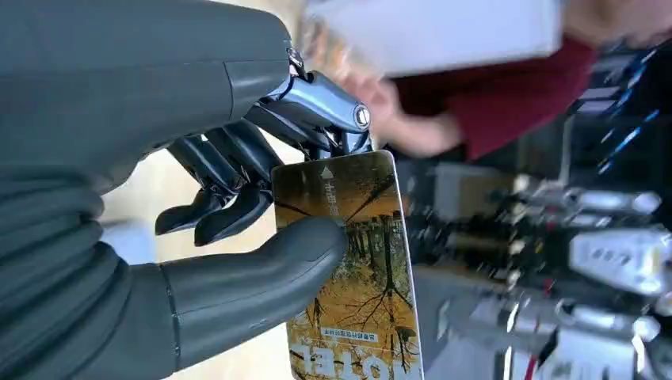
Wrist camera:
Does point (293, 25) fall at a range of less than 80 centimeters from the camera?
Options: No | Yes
Yes
